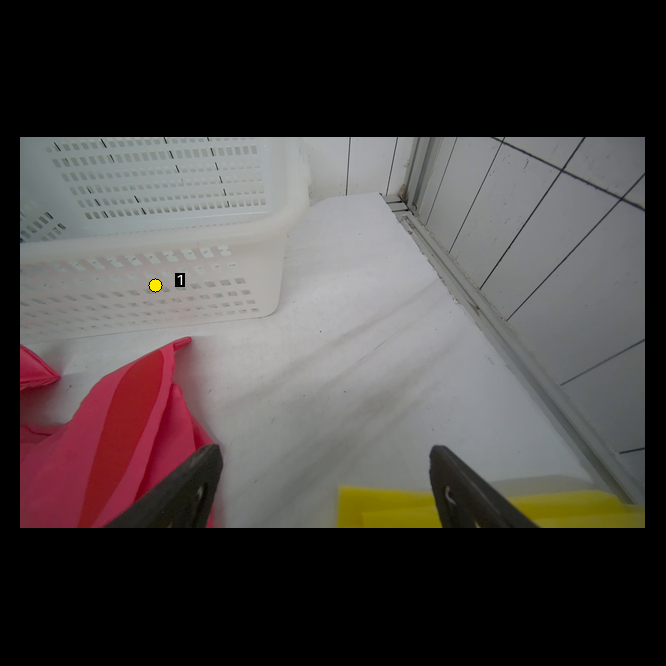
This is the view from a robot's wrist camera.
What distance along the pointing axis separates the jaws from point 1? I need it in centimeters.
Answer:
9.6cm
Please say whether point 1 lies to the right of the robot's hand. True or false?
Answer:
false
